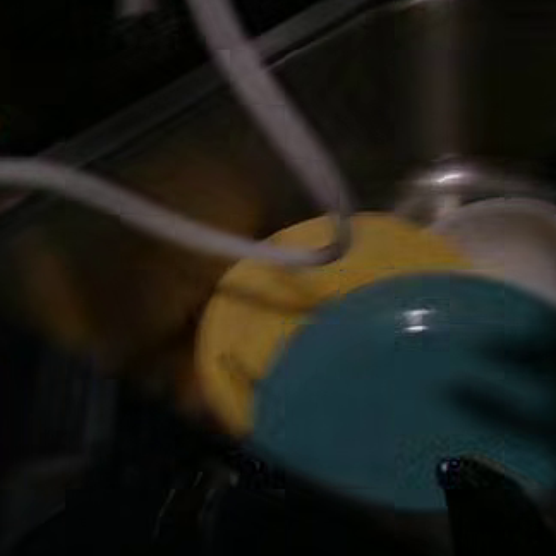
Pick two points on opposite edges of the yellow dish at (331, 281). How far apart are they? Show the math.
True size ≈ 19.6 cm
Endpoints: (199, 379), (411, 223)
Apparent size = √((411 − 199)² + (379 − 223)²) = 263 px
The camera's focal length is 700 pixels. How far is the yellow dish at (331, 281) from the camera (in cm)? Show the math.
Distance = focal length × true size / apparent size = 700 × 19.6 / 263 = 52.2 cm
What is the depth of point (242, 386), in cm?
46.4
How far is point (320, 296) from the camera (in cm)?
51.3
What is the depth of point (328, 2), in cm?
54.5
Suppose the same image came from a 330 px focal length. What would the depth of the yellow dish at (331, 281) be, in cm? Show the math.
Distance = focal length × true size / apparent size = 330 × 19.6 / 263 = 24.6 cm
